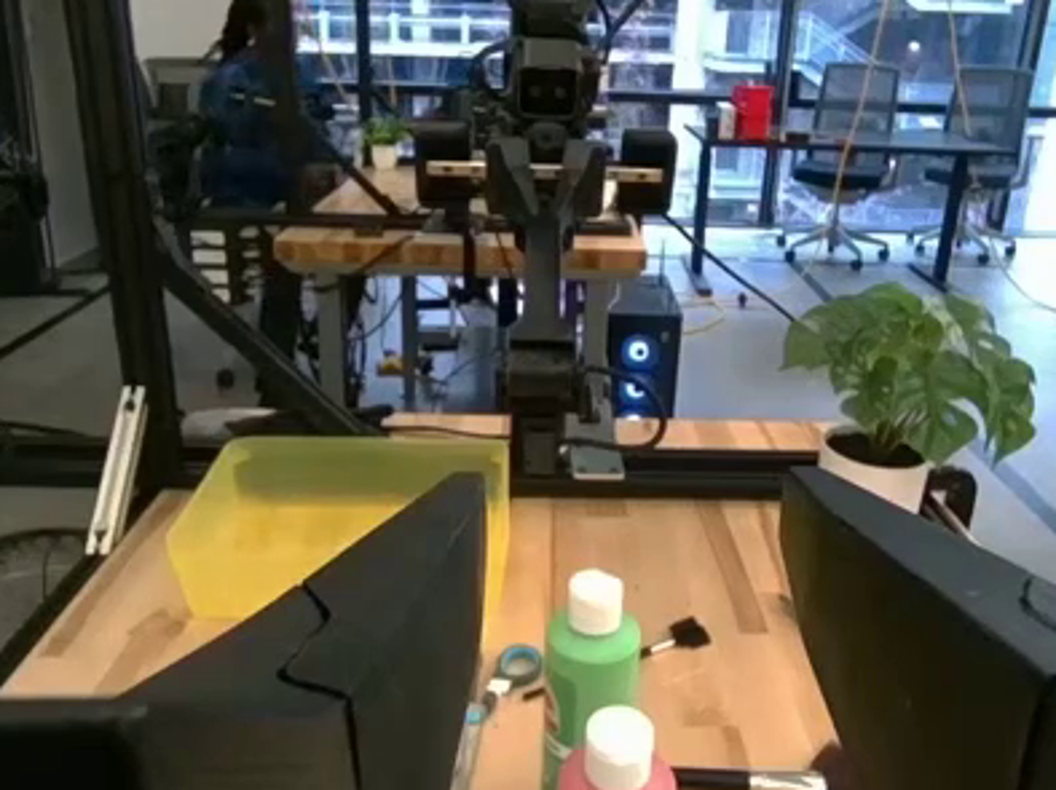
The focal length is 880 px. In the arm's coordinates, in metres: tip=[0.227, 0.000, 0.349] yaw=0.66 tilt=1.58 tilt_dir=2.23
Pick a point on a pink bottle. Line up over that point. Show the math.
Pink bottle: at (615, 777)
Spot straight below the gripper: below the picture
Offset right in the picture ~ 0.009 m
Offset up in the picture ~ 0.173 m
Picture right, in the arm's axes = (cos(yaw), sin(yaw)) = (cos(0.66), sin(0.66)) = (0.790, 0.613)
Picture up, in the arm's axes = (-sin(yaw), cos(yaw)) = (-0.613, 0.790)
Move = offset right * picture right + offset up * picture up = 0.009 * (0.790, 0.613) + 0.173 * (-0.613, 0.790) = (-0.099, 0.142) m
Goal = tip + move = (0.227, 0.000) + (-0.099, 0.142) = (0.128, 0.142) m
Length of the move = sqrt((-0.099)**2 + 0.142**2) = 0.173 m
Lined up already (within 0.02 m)? 0.173 >= 0.02, so no
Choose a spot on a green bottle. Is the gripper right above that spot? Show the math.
Green bottle: at (590, 633)
Spot straight below the gripper: below the picture
Offset right in the picture ~ 0.003 m
Offset up in the picture ~ 0.268 m
Picture right, in the arm's axes = (cos(yaw), sin(yaw)) = (cos(0.66), sin(0.66)) = (0.790, 0.613)
Picture up, in the arm's axes = (-sin(yaw), cos(yaw)) = (-0.613, 0.790)
Move = offset right * picture right + offset up * picture up = 0.003 * (0.790, 0.613) + 0.268 * (-0.613, 0.790) = (-0.162, 0.214) m
Goal = tip + move = (0.227, 0.000) + (-0.162, 0.214) = (0.065, 0.214) m
Length of the move = sqrt((-0.162)**2 + 0.214**2) = 0.268 m
Lined up (within 0.02 m)? 0.268 >= 0.02, so no
